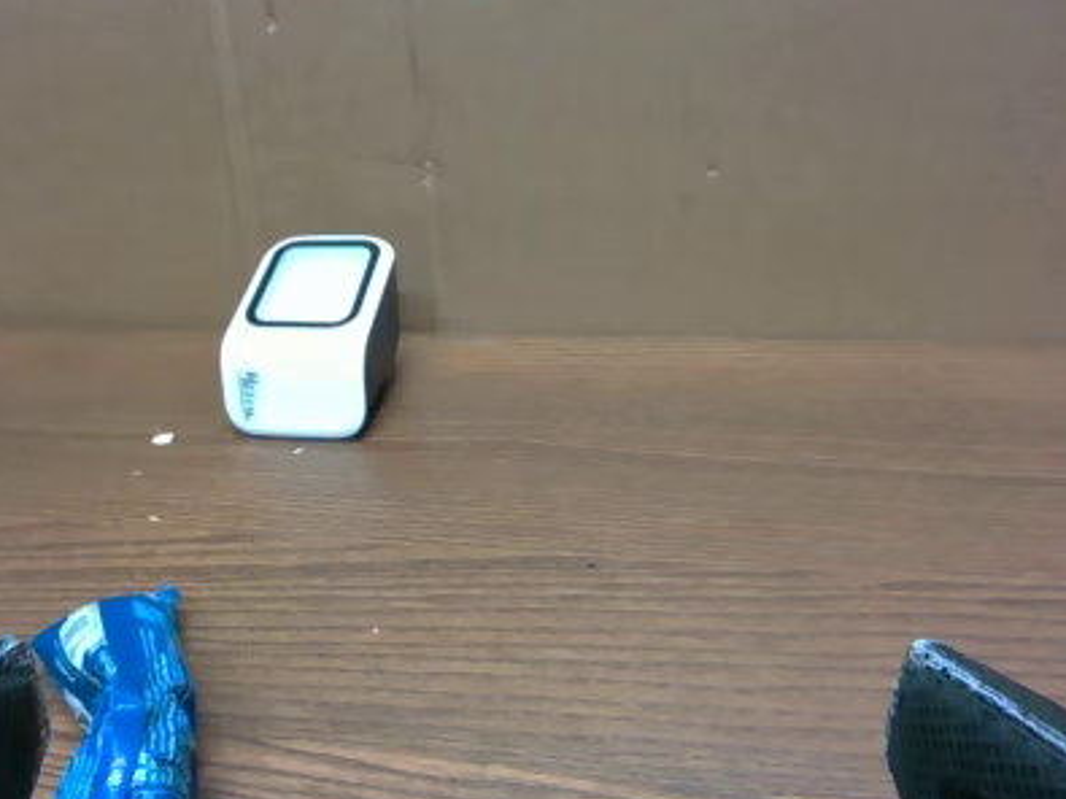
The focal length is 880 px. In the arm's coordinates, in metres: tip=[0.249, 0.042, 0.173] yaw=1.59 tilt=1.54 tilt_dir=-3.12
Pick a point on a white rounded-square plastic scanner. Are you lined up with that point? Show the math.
White rounded-square plastic scanner: pixel (311, 338)
Where the gripper would land, going straight down: below the image
Error right in the image ~ -0.099 m
Error up in the image ~ 0.399 m
Image right, in the arm's axes = (cos(yaw), sin(yaw)) = (cos(1.59), sin(1.59)) = (-0.019, 1.000)
Image up, in the arm's axes = (-sin(yaw), cos(yaw)) = (-1.000, -0.019)
Move = error right * image right + error up * image up = -0.099 * (-0.019, 1.000) + 0.399 * (-1.000, -0.019) = (-0.397, -0.107) m
New position = tip + move = (0.249, 0.042) + (-0.397, -0.107) = (-0.148, -0.065) m
Distance to move = sqrt((-0.397)**2 + (-0.107)**2) = 0.411 m
Lined up (within 0.02 m)? 0.411 >= 0.02, so no
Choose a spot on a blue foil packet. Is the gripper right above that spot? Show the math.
Blue foil packet: pixel (111, 649)
Where the gripper would land, going straight down: below the image
Error right in the image ~ -0.135 m
Error up in the image ~ 0.162 m
Image right, in the arm's axes = (cos(yaw), sin(yaw)) = (cos(1.59), sin(1.59)) = (-0.019, 1.000)
Image up, in the arm's axes = (-sin(yaw), cos(yaw)) = (-1.000, -0.019)
Move = error right * image right + error up * image up = -0.135 * (-0.019, 1.000) + 0.162 * (-1.000, -0.019) = (-0.159, -0.138) m
New position = tip + move = (0.249, 0.042) + (-0.159, -0.138) = (0.090, -0.096) m
Distance to move = sqrt((-0.159)**2 + (-0.138)**2) = 0.211 m
Lined up (within 0.02 m)? 0.211 >= 0.02, so no
